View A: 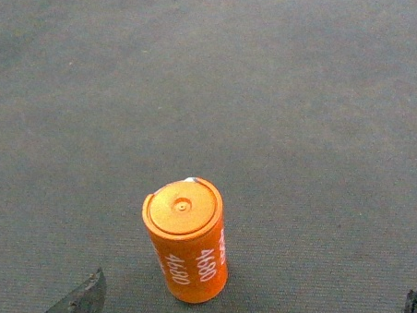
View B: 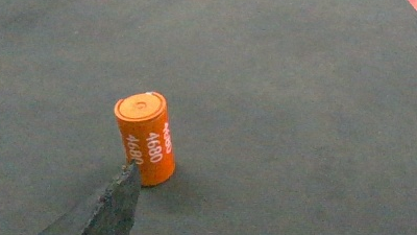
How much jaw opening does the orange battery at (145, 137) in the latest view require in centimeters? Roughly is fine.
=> 4cm, roughly.
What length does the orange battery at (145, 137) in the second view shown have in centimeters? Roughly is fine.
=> I'd put the orange battery at (145, 137) in the second view shown at 9cm.
